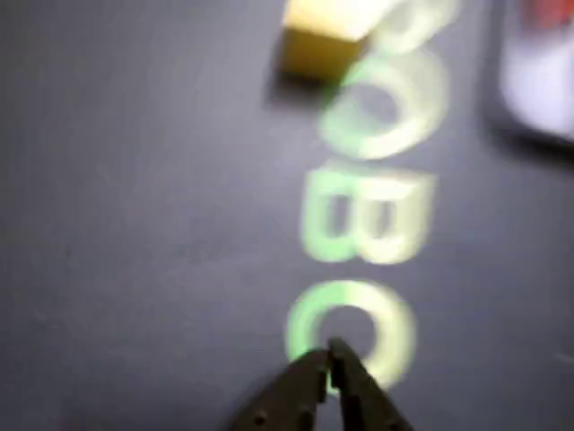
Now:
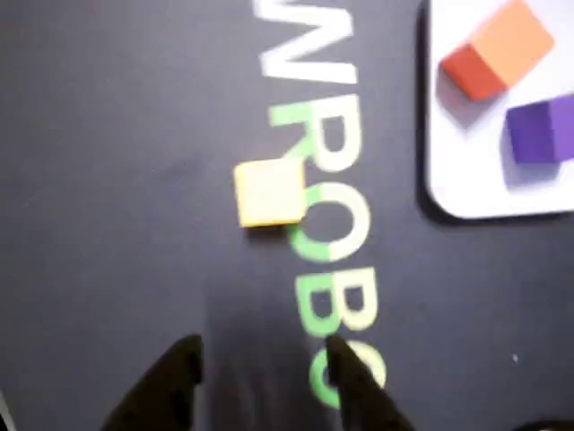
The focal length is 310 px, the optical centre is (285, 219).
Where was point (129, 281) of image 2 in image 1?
[98, 153]
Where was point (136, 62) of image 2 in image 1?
out of view
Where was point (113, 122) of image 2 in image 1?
out of view
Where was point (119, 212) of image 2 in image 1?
[124, 63]
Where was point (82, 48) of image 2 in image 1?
out of view
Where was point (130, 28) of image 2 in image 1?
out of view
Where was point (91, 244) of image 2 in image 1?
[66, 90]
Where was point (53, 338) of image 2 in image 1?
out of view
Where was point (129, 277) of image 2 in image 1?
[101, 147]
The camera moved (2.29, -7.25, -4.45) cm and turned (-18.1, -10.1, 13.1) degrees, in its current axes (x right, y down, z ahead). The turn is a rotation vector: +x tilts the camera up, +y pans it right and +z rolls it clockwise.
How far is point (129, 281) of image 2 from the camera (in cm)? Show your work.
Same point in image 1: (98, 153)
Lens distortion: small
Corrected for the turn = (98, 153) rotated by (18.1, 10.1, -13.1) degrees = (131, 93)
Shift in y = 93 - 281 = -188 px
Pixels from centre = 93 - 219 = -126 px
Depth = (focal length * move down - pixels from centre * move ahead) / shift = (310 * (-7.25) - (-126) * (-4.45)) / (-188) = (-2247.5 - 560.7) / (-188) = -2808.2 / (-188) = 14.9 cm
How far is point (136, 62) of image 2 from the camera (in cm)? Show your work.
Same point in image 1: out of view, so can't triangulate
Estimated depth: about 13.4 cm
